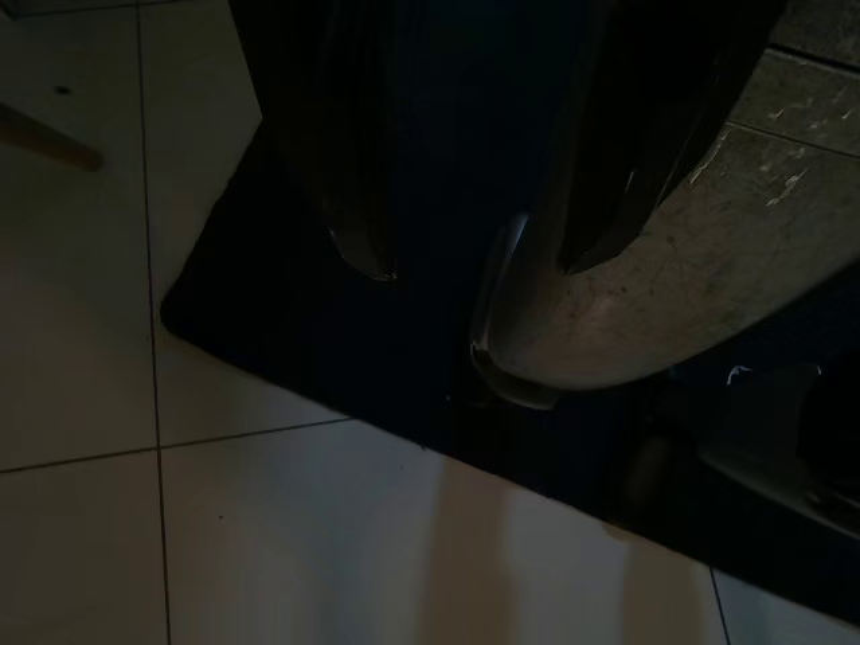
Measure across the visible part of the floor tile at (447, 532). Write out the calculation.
True size ≈ 49.3 cm
Endpoints: (167, 532), (621, 532)
Size in pixels = 621 - 167 = 454 px
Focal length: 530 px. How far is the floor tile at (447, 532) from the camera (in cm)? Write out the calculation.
Depth = focal length × true size / size in pixels = 530 × 49.3 / 454 = 57.6 cm
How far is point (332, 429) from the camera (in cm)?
59.0
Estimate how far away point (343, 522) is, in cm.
57.2
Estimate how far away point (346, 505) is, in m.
0.57
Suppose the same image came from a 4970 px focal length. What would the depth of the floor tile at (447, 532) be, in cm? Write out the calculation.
Depth = focal length × true size / size in pixels = 4970 × 49.3 / 454 = 539.7 cm
